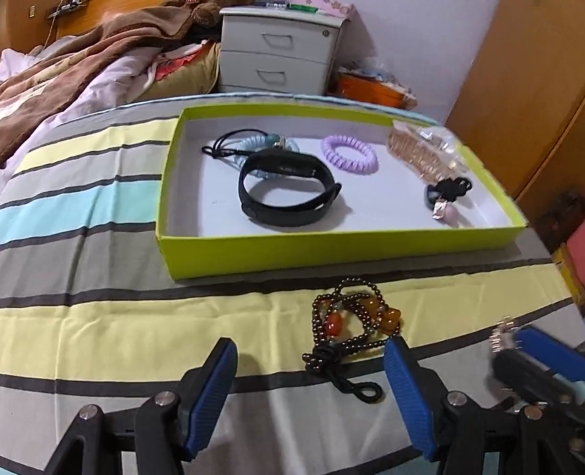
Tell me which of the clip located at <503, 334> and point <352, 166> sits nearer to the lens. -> The clip located at <503, 334>
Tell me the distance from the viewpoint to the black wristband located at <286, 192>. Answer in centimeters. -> 19.6 cm
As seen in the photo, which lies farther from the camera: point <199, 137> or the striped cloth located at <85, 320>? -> Point <199, 137>
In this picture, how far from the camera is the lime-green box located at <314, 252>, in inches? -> 5.7 in
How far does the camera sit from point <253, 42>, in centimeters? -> 77.2 cm
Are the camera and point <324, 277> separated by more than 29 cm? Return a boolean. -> False
